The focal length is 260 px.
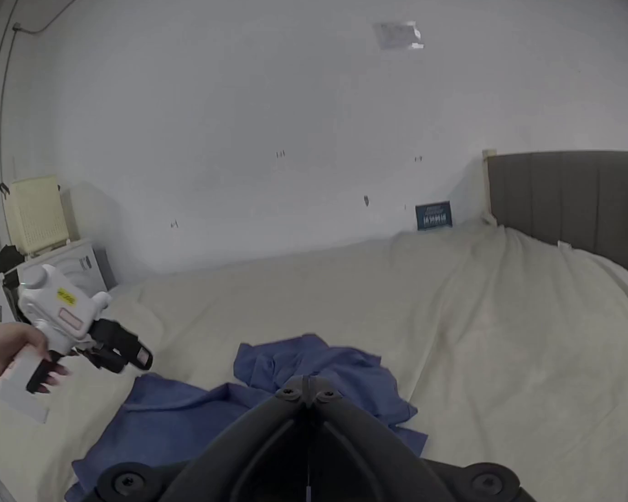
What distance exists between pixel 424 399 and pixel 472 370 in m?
0.090

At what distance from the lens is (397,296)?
1.853ft

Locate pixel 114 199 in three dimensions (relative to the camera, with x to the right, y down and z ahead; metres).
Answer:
(-1.205, -0.332, 1.252)

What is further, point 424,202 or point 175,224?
point 175,224

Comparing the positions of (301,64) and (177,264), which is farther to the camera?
(177,264)

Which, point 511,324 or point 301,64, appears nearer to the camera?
point 511,324

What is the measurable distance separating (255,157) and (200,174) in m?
0.298

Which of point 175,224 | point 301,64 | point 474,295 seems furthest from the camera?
point 175,224

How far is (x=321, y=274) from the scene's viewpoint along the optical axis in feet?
2.695

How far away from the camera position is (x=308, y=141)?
3.630 feet

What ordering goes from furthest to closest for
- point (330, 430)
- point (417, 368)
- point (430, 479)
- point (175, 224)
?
point (175, 224), point (417, 368), point (330, 430), point (430, 479)

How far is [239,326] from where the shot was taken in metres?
0.571

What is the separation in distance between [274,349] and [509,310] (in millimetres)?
451

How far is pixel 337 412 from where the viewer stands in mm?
76

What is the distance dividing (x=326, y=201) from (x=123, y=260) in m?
1.309

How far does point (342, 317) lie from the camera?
0.535 m

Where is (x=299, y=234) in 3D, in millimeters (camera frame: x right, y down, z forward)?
(-67, -79, 1217)

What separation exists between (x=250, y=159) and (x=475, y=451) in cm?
124.5

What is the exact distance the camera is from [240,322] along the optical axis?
23.24 inches

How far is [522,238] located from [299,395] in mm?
934

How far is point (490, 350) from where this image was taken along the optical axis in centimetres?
32.4

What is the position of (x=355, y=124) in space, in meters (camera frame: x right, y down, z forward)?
(0.186, -0.567, 1.069)

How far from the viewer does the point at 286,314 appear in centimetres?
59.5
